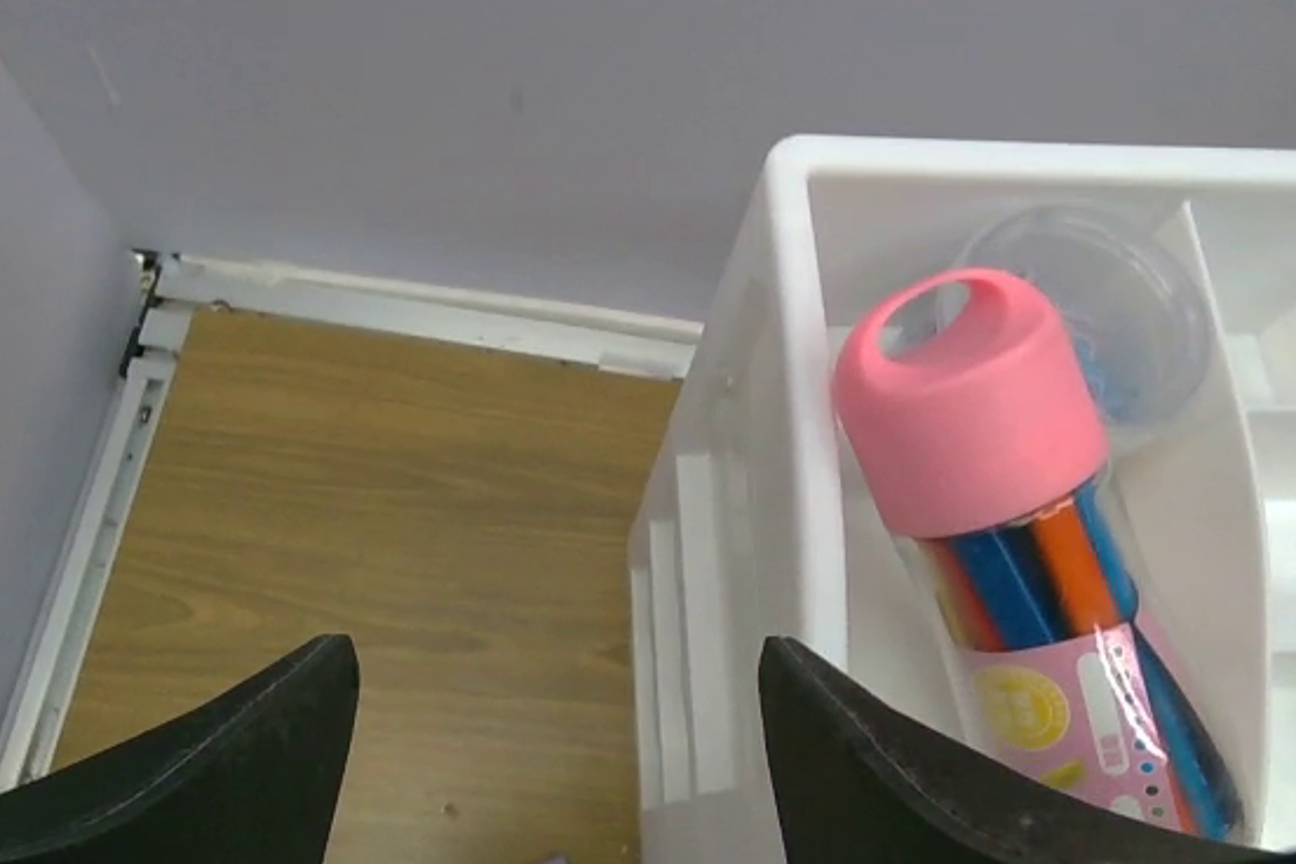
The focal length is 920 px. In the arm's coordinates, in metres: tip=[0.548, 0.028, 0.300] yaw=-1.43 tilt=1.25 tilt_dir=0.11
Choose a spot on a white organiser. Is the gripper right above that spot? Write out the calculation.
White organiser: at (759, 538)
Going straight down, the gripper lands at: (526, 811)
Error right in the picture ≈ 0.048 m
Error up in the picture ≈ 0.042 m
Picture right, in the arm's axes = (cos(yaw), sin(yaw)) = (cos(-1.43), sin(-1.43)) = (0.140, -0.990)
Picture up, in the arm's axes = (-sin(yaw), cos(yaw)) = (0.990, 0.140)
Move = error right × picture right + error up × picture up = 0.048 × (0.140, -0.990) + 0.042 × (0.990, 0.140) = (0.048, -0.042) m
Target = tip + move = (0.548, 0.028) + (0.048, -0.042) = (0.596, -0.014) m
Length of the move = √(0.048² + (-0.042)²) = 0.064 m
Lined up (within 0.02 m)? 0.064 ≥ 0.02, so no
